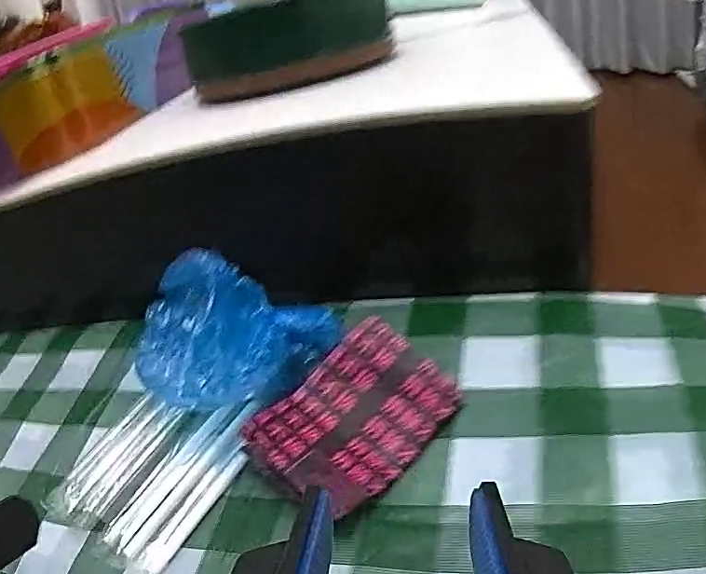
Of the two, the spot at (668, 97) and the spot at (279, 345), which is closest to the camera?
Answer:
The spot at (279, 345)
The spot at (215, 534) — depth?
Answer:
195 millimeters
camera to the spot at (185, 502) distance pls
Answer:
211 millimeters
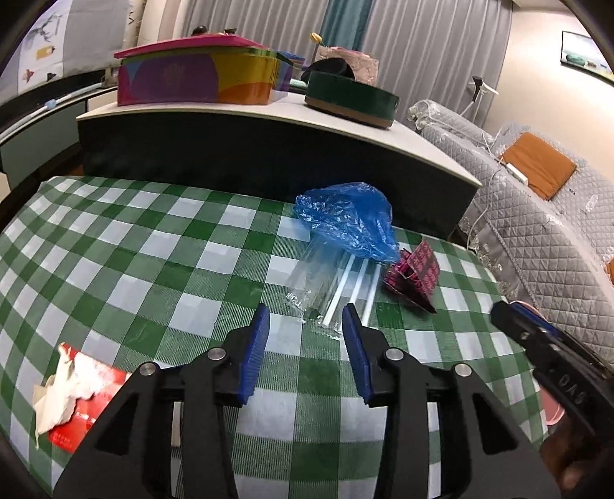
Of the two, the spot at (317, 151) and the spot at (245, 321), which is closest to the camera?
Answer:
The spot at (245, 321)
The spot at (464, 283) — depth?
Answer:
238 millimeters
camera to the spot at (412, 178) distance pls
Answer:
244 millimeters
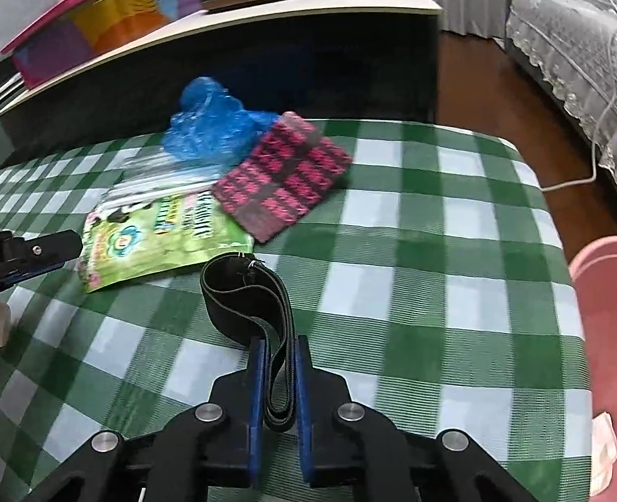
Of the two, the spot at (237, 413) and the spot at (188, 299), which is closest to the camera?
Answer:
The spot at (237, 413)
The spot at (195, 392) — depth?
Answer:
134 millimeters
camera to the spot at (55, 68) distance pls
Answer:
295 millimeters
